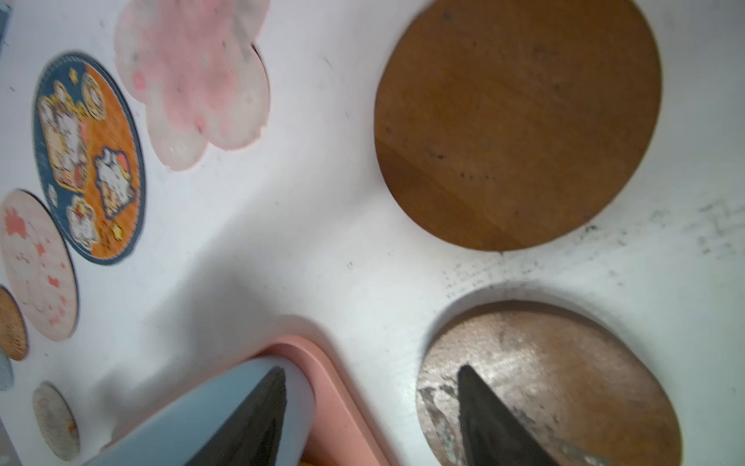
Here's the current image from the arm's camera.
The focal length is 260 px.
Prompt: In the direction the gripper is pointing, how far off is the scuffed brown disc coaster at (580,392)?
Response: 14 millimetres.

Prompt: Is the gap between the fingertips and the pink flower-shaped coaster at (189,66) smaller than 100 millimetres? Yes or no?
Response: No.

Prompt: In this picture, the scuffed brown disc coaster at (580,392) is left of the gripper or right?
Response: Right.

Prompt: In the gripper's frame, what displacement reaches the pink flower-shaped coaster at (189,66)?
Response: 128 millimetres to the left, 102 millimetres up, 147 millimetres forward.

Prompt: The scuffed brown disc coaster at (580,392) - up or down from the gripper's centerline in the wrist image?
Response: Down.

